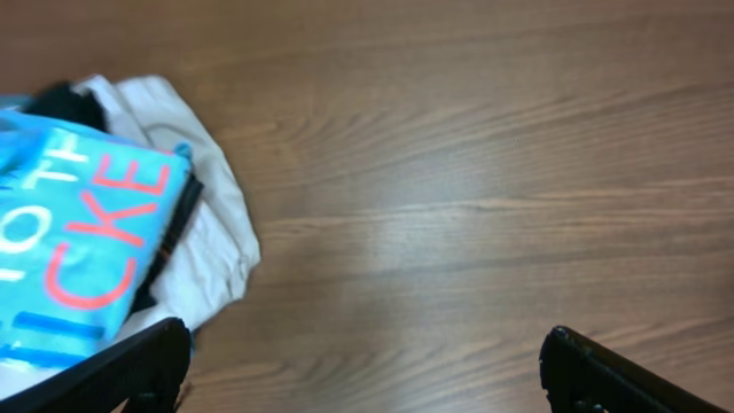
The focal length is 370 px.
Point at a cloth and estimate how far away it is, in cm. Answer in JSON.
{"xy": [87, 204], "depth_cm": 28.9}
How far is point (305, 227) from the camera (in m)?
0.444
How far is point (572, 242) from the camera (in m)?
0.441
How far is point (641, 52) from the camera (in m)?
0.472
